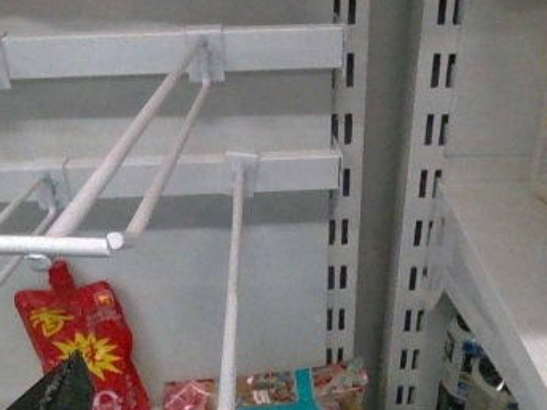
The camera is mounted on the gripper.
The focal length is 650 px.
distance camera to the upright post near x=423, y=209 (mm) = 567
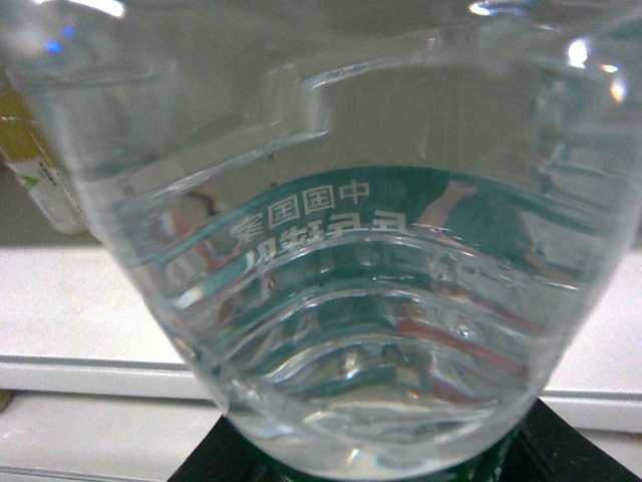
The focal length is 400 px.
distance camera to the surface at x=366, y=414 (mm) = 81
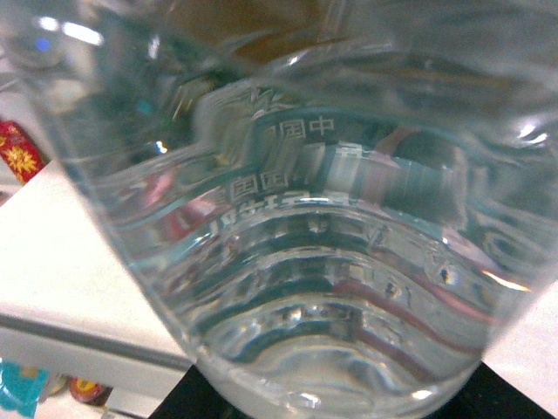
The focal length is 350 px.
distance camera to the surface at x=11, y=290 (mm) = 238
